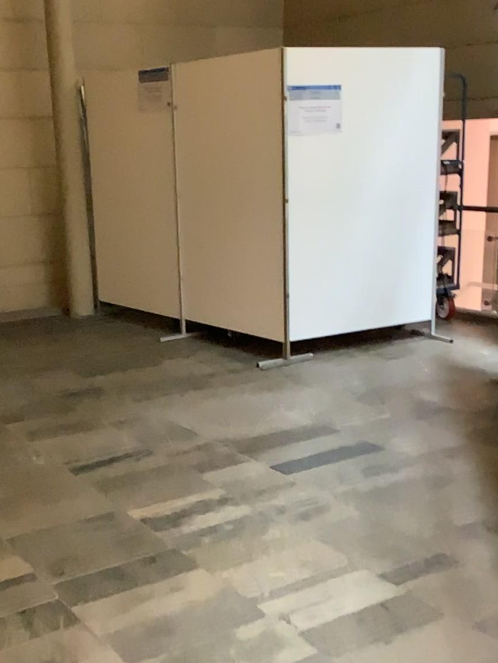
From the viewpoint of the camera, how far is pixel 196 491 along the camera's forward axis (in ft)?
12.9

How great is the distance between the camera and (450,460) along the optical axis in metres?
4.21

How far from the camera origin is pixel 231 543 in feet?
11.2

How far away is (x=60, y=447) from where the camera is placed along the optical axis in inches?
178

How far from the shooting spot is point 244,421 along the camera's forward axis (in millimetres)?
4839

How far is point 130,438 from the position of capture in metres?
4.63

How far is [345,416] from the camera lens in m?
4.86

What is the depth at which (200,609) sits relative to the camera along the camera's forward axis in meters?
2.93

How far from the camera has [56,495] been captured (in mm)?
3924
